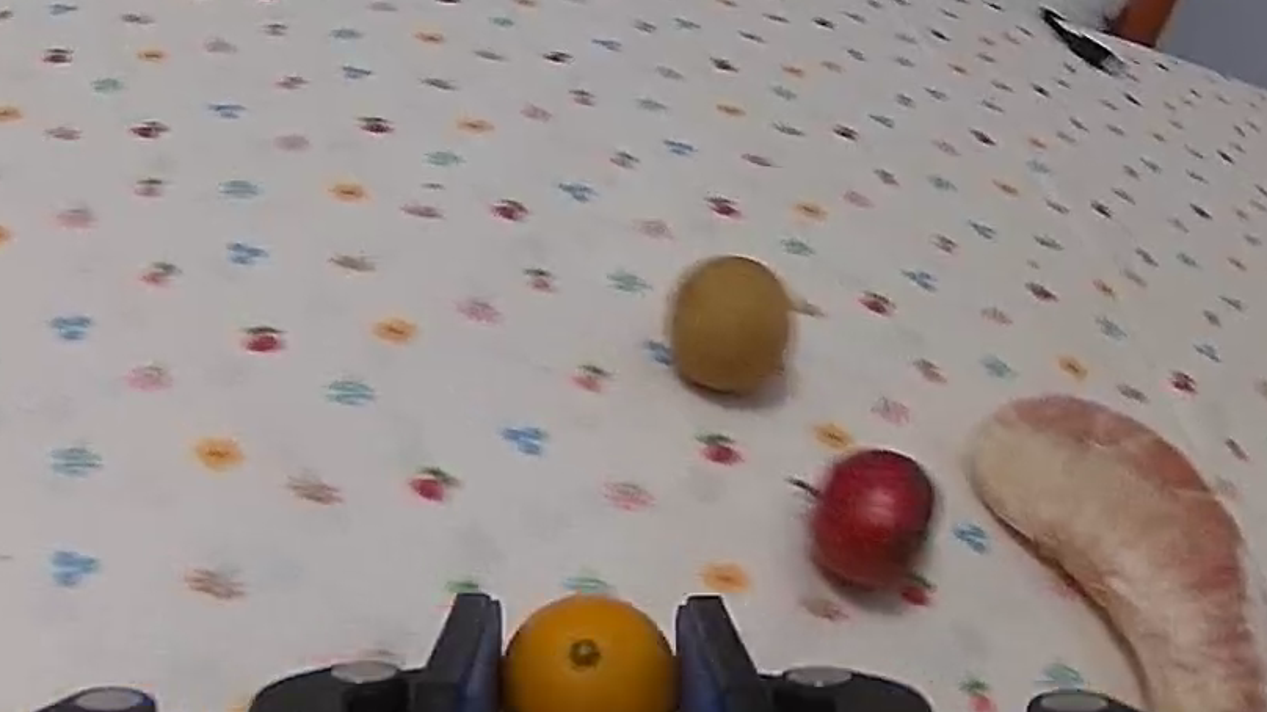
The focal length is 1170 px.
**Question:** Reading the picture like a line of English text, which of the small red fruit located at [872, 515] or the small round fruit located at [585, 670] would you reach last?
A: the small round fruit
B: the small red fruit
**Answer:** B

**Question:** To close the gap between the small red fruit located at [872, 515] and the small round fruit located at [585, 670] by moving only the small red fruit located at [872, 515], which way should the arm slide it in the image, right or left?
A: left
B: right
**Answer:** A

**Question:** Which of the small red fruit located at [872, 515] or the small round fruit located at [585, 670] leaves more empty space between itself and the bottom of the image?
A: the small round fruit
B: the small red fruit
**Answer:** B

